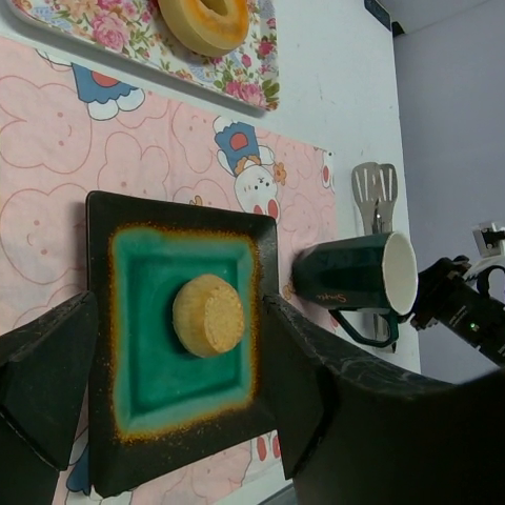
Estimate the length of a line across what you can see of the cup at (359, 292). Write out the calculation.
Real size ≈ 11.3 cm
Edges: (306, 299), (417, 285)
Size in the image = sqrt((417 - 306)^2 + (299 - 285)^2) = 112 px
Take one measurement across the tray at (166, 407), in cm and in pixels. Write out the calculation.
Real size ≈ 20.6 cm
Edges: (182, 204), (183, 465)
Size in the image = sqrt((183 - 182)^2 + (465 - 204)^2) = 261 px
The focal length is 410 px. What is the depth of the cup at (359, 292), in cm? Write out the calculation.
Depth = focal length * real size / size in the image = 410 * 11.3 / 112 = 41.4 cm
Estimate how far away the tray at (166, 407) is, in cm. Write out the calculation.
Depth = focal length * real size / size in the image = 410 * 20.6 / 261 = 32.4 cm
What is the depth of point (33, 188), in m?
0.278
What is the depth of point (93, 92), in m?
0.314
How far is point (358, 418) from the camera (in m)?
0.063
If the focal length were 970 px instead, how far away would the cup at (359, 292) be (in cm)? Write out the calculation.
Depth = focal length * real size / size in the image = 970 * 11.3 / 112 = 97.9 cm
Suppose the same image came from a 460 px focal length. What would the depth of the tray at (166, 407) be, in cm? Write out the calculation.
Depth = focal length * real size / size in the image = 460 * 20.6 / 261 = 36.3 cm
